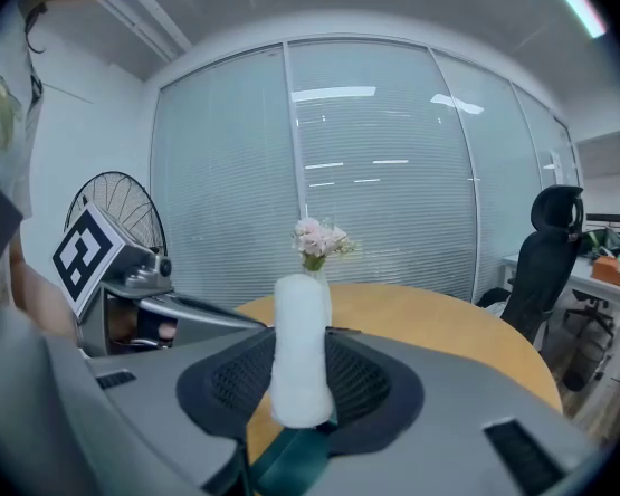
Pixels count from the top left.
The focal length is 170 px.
**What's the camera's distance to the white roll at <302, 345>, in inches?**
3.9

**camera to pixel <402, 282> distance pls
(in inches)**
36.0

**How far back from the lens is pixel <223, 131>, in inches?**
32.5

**What is the distance between the camera and pixel <438, 201>, in inches?**
33.1

**Depth estimate for pixel <182, 105>, please. (in inches)**
31.3

**Order pixel <318, 365> and pixel <254, 118> by distance to the camera: which is closest?**
pixel <318, 365>

**In this picture, how far from the camera is pixel <429, 229>, in inches?**
34.1

